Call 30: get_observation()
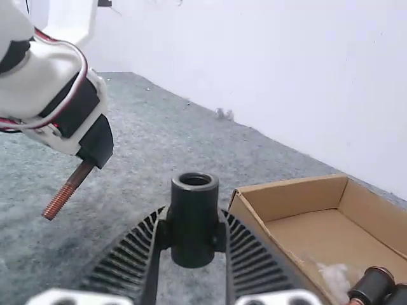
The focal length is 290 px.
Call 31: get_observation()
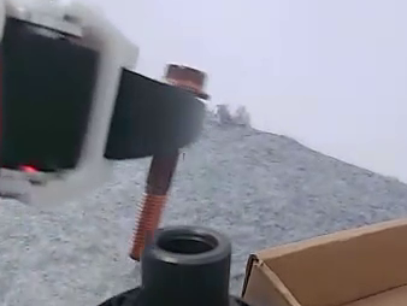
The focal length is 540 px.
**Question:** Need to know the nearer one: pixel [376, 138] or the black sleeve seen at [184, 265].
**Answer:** I'd say the black sleeve seen at [184, 265].

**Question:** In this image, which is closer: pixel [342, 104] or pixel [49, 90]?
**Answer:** Pixel [49, 90], it seems.

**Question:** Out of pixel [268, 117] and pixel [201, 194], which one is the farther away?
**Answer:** Farther: pixel [268, 117]

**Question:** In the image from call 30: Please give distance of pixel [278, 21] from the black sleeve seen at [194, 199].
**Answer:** My estimate is 47.1cm.

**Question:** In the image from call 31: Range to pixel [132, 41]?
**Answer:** Depth: 68.9cm.

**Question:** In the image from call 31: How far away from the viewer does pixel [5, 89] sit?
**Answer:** Roughly 13.0cm.

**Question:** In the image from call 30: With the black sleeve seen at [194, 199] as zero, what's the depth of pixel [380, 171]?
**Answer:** That's about 33.0cm.

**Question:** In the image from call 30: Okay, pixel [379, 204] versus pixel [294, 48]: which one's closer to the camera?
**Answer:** Pixel [379, 204].

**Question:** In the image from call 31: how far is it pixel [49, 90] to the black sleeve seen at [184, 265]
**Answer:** ~5.8cm

